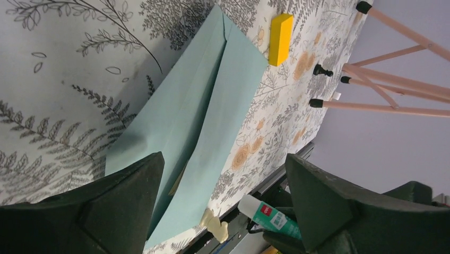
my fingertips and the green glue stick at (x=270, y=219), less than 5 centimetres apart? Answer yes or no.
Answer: No.
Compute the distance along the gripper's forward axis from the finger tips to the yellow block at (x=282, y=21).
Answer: Around 14.9 centimetres to go.
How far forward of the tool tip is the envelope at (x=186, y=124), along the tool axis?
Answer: 4.7 centimetres forward.
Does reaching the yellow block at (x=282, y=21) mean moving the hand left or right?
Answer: Right, no doubt.
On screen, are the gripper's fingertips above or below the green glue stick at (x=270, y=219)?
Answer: In the frame, the gripper's fingertips are above the green glue stick at (x=270, y=219).
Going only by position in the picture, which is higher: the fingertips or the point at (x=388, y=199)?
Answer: In the picture, the fingertips appear higher than the point at (x=388, y=199).
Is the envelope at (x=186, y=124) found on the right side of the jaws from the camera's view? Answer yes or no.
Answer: No.
